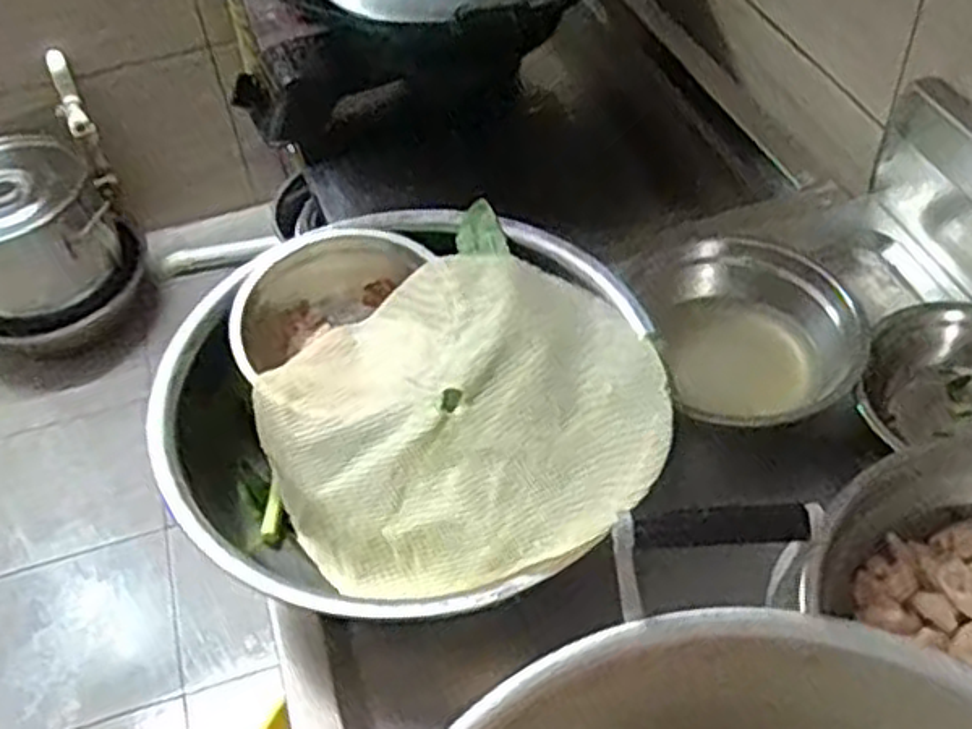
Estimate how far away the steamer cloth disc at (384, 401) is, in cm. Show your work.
Edge pixels: (256, 426), (672, 426)
Physical size ≈ 28.5 cm
Size in the image = 672 − 256 = 416 px
Focal length ≈ 980 px
Depth = focal length × physical size / size in the image = 980 × 28.5 / 416 = 67.1 cm
